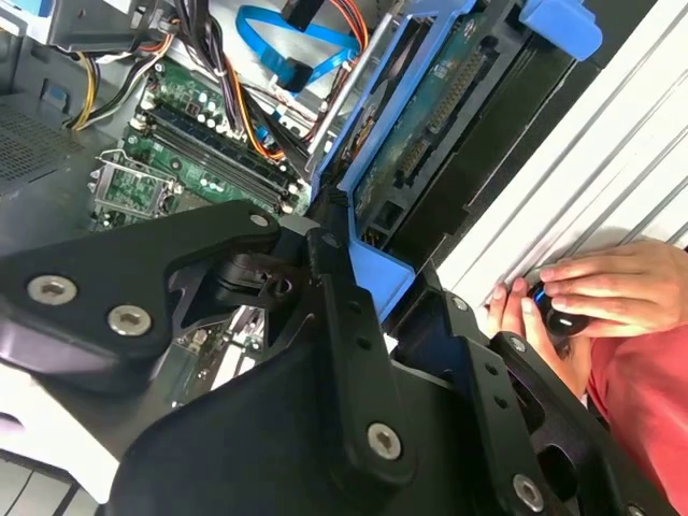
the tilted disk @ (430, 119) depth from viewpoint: 4.6 inches
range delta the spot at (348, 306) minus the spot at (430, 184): -1.3 inches
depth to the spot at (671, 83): 14.5 inches
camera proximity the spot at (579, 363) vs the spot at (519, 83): The spot at (519, 83)
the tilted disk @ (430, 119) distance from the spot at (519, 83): 0.9 inches
